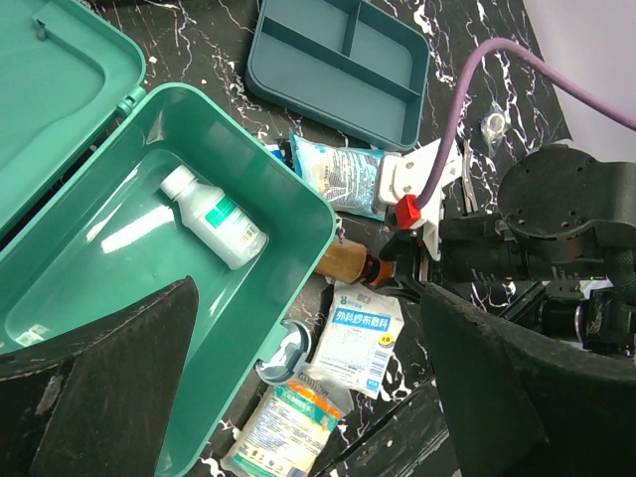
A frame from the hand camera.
| pixel (376, 423) depth value | 17.7 in |
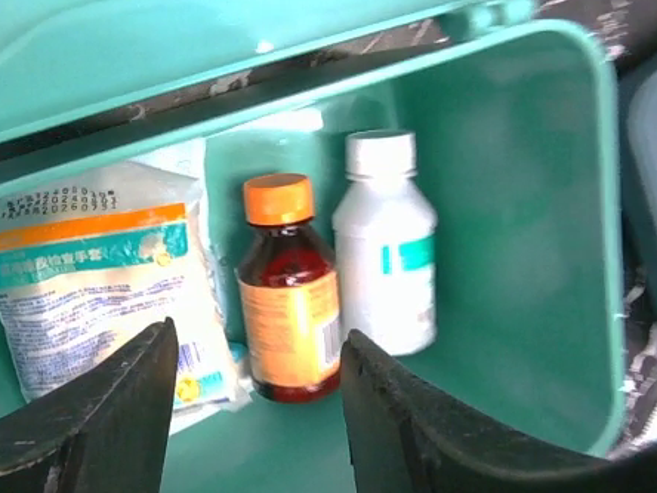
| pixel (463, 156) depth value | 9.7 in |
